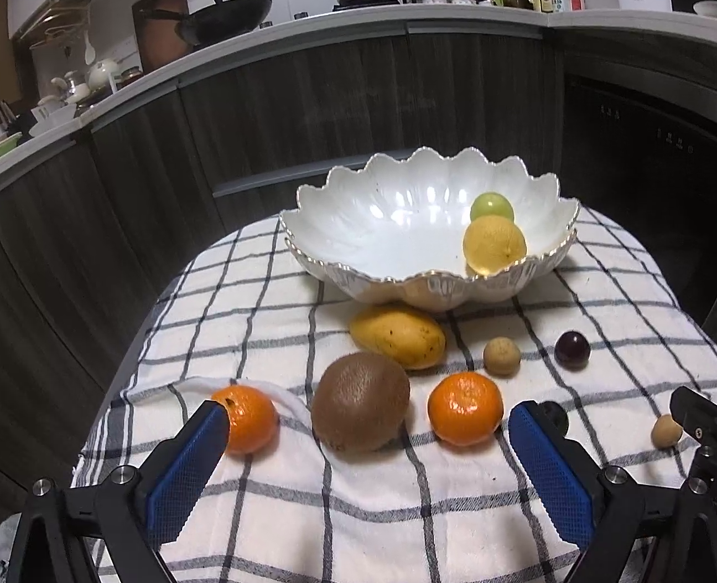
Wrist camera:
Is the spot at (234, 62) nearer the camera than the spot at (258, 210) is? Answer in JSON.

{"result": true}

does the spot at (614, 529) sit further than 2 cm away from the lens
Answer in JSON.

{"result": true}

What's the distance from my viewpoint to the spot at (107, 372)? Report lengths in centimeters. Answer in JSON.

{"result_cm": 81.4}

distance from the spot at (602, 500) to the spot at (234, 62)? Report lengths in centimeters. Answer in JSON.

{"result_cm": 95.2}

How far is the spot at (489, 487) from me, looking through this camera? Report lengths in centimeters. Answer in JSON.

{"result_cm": 16.1}

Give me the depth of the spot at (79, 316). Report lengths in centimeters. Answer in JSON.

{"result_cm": 73.0}

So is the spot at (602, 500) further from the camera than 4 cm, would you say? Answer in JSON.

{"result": true}

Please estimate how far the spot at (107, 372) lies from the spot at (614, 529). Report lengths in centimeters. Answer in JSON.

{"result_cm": 114.8}

